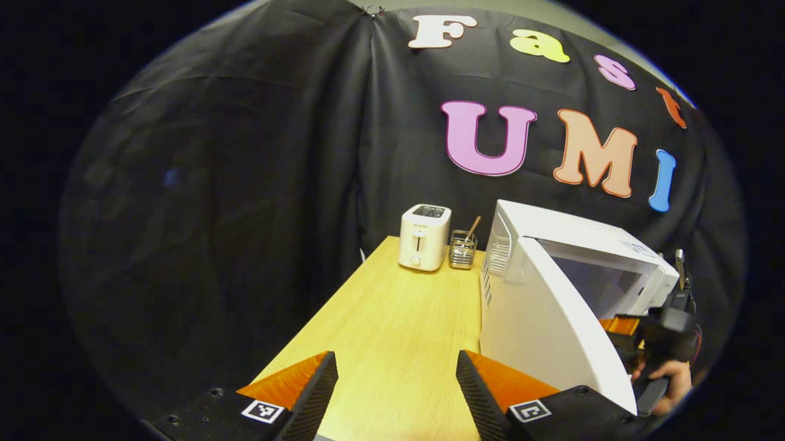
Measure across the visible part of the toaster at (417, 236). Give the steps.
True size ≈ 12.8 cm
Opposite edges: (399, 234), (447, 241)
Size in the image = √((447 − 399)² + (241 − 234)²) = 49 px
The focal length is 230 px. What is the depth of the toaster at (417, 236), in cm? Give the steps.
Depth = focal length × true size / size in the image = 230 × 12.8 / 49 = 60.1 cm
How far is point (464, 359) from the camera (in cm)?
12.7
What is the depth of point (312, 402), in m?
0.084
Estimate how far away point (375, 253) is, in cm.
70.3
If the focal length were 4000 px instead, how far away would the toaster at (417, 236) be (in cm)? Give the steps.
Depth = focal length × true size / size in the image = 4000 × 12.8 / 49 = 1044.9 cm
